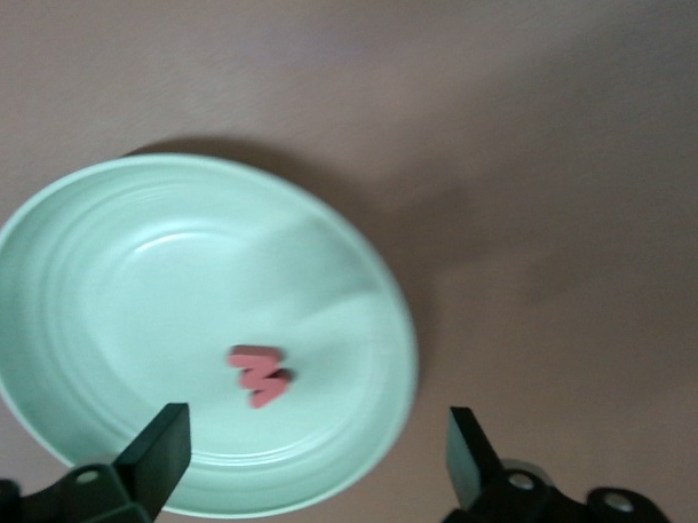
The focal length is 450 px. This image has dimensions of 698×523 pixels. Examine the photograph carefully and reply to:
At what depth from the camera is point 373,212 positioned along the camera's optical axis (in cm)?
19.8

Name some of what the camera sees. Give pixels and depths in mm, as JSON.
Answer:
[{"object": "green plate", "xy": [356, 291], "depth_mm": 199}]

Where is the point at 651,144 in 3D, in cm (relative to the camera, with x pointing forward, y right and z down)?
(18.4, 12.6, -4.9)

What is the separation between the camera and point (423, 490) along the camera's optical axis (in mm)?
267

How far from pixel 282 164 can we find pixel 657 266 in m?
0.18

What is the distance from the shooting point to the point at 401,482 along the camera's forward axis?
264 mm

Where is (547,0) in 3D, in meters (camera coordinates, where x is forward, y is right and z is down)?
(0.164, 0.074, -0.097)

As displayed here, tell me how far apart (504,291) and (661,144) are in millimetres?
89

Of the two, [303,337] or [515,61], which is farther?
[303,337]

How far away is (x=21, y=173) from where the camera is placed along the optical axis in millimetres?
195

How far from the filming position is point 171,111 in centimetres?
18.2

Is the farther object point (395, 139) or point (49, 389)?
point (49, 389)

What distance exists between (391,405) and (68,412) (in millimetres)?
168

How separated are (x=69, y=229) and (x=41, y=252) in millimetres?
18

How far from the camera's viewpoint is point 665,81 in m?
0.17

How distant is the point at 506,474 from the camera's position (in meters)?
0.11

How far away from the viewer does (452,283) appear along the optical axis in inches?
8.30
